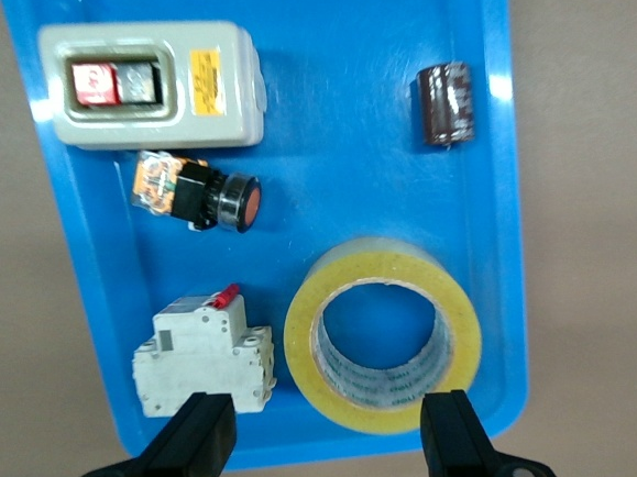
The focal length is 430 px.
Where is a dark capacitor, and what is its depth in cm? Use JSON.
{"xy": [446, 102], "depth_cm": 23.6}
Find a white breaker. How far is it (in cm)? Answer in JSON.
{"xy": [204, 354], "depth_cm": 25.4}
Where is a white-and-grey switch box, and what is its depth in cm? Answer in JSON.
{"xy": [155, 84], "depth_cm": 20.7}
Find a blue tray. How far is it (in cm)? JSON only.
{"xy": [502, 152], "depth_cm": 23.9}
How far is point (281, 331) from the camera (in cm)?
29.1
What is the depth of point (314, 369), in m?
0.245
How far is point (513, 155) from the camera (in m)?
0.240
